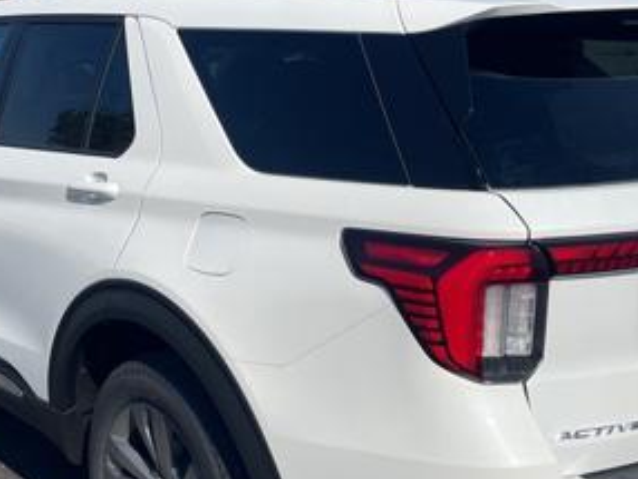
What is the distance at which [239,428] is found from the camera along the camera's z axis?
2.79 meters

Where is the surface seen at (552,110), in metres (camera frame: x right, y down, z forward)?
(0.51, -0.28, 2.60)

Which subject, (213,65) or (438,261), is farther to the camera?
(213,65)

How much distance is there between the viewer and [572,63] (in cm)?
273

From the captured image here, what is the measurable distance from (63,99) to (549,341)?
1.93m

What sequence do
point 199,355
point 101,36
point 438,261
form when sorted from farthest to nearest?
point 101,36
point 199,355
point 438,261

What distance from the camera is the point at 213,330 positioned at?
2825mm

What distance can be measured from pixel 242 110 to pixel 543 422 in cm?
111

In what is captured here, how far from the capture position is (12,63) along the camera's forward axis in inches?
159

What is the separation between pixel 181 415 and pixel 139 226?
53 centimetres

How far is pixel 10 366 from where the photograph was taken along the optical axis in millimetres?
3825

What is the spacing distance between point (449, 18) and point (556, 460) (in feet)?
3.20

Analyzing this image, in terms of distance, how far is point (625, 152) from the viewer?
104 inches

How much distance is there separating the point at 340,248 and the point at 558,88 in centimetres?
61

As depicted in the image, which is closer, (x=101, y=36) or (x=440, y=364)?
(x=440, y=364)

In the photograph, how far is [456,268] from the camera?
7.79 ft

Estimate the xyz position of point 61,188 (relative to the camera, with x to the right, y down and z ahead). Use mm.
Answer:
(-780, -155, 3503)

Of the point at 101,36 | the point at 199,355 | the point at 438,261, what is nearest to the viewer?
the point at 438,261

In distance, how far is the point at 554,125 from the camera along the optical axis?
2587 millimetres

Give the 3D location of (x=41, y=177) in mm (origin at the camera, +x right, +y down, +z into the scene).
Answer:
(-872, -196, 3628)

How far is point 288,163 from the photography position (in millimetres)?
2788

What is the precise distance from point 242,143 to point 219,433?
73 centimetres

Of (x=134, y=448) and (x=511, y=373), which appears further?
(x=134, y=448)
